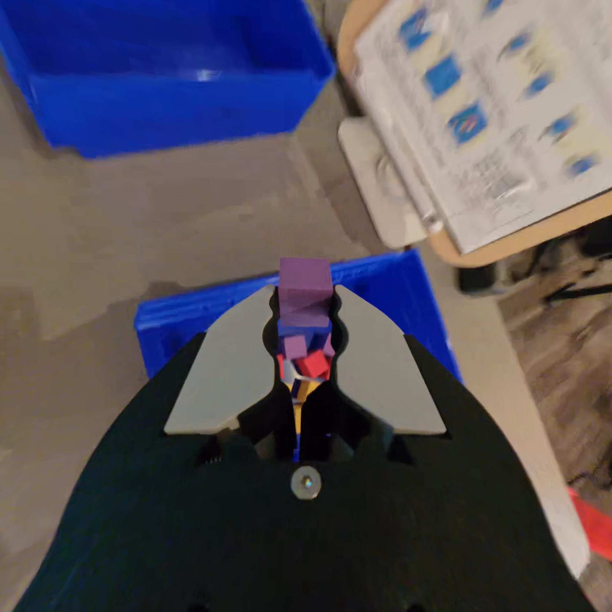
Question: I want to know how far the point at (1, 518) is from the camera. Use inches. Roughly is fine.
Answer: Somewhere near 8 inches.

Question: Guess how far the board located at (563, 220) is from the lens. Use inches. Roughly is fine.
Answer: I'd estimate 10 inches.

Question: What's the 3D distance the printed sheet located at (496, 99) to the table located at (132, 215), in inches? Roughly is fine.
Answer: Looks like 16 inches.

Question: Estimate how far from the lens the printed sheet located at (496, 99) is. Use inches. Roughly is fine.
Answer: Roughly 10 inches.

